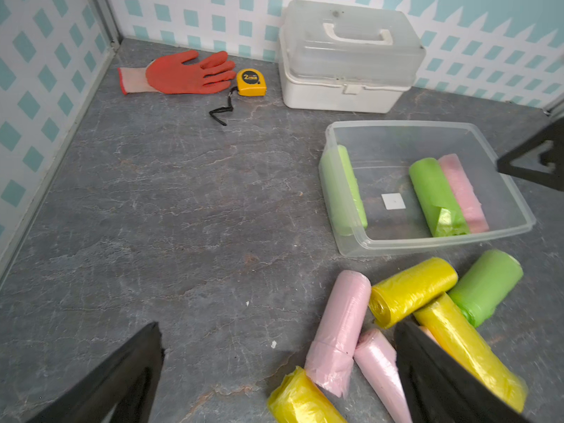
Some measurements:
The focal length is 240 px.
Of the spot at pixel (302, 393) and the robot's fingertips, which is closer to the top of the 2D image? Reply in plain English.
The robot's fingertips are nearer the top of the 2D image than the spot at pixel (302, 393).
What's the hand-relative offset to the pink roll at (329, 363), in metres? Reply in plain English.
0.061 m to the right, 0.182 m down and 0.100 m forward in the hand's frame.
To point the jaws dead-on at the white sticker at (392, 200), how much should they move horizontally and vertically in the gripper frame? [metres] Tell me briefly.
It's 0.219 m to the right and 0.103 m down.
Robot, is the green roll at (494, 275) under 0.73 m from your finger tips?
yes
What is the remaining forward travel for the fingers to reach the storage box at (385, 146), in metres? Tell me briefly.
About 0.374 m, forward only.
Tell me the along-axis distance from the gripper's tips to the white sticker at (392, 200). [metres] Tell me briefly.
Approximately 0.333 m.
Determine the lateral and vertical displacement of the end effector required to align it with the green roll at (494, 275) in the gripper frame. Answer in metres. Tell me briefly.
Go 0.335 m to the right and 0.165 m down.
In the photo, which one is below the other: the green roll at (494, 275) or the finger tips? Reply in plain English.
The finger tips appear below the green roll at (494, 275) in the photo.
